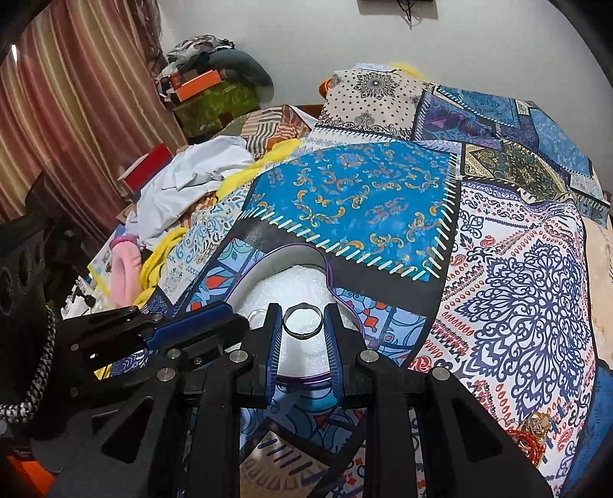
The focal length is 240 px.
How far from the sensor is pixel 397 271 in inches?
7.16

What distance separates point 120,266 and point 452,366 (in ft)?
2.354

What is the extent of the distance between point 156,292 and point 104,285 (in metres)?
0.513

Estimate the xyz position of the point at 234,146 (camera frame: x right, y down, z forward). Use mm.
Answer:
(-244, -410, 817)

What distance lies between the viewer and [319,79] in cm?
119.2

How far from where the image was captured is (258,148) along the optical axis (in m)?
0.822

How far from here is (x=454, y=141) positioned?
0.300 m

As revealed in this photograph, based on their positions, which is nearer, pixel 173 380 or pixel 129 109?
pixel 173 380

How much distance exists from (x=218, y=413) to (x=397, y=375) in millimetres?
56

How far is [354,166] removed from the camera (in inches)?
10.26

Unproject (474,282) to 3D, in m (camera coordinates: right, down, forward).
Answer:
(0.136, 0.022, 0.144)

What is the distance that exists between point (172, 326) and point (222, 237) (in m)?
0.165

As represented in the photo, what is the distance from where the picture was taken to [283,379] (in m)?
0.120

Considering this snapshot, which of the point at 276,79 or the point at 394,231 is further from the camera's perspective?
the point at 276,79

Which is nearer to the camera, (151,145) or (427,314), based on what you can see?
(427,314)

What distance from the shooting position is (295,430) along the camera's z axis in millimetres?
117

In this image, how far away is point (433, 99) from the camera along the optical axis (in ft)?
1.299
